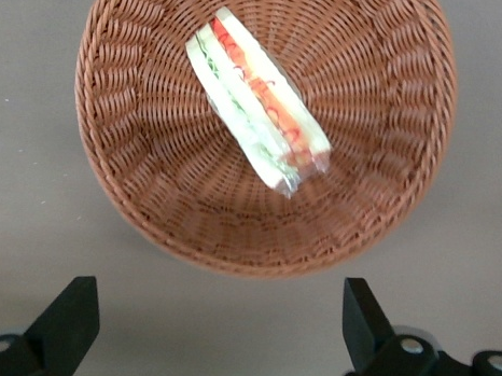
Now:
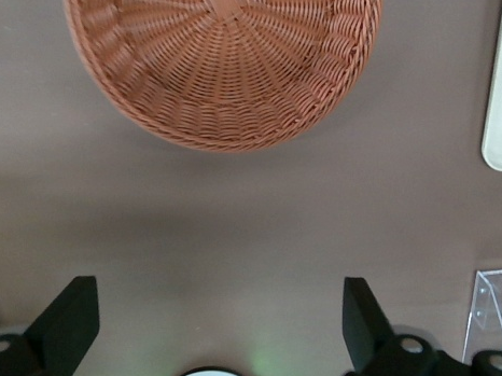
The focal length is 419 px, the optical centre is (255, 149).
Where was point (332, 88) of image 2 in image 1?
[381, 216]
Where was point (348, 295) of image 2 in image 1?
on the gripper
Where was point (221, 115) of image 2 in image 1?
[241, 229]
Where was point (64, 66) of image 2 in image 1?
[64, 149]
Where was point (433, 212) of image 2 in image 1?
hidden
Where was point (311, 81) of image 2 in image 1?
[355, 201]
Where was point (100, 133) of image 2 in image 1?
[94, 231]
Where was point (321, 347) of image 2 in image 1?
out of view
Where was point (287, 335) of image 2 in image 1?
out of view
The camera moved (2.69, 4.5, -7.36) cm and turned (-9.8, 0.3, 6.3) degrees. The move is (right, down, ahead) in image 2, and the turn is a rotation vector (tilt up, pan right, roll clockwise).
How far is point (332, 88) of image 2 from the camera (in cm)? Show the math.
Same point in image 1: (381, 216)
Lens distortion: small
With the camera's turn undone = (381, 216) rotated by (9.8, -0.3, -6.3) degrees = (380, 130)
Parallax in x = 380 − 332 = 48 px
Pixels from centre = 380 − 255 = 125 px
Depth = (focal length × move right − pixels from centre × move ahead) ÷ parallax = (419 × 2.69 − 125 × (-7.36)) ÷ 48 = (1127.11 − (-920)) ÷ 48 = 2047.11 ÷ 48 = 42.6 cm
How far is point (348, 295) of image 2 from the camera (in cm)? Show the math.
Same point in image 1: it moves with the camera, so can't triangulate
Depth by eye ≈ 13.7 cm
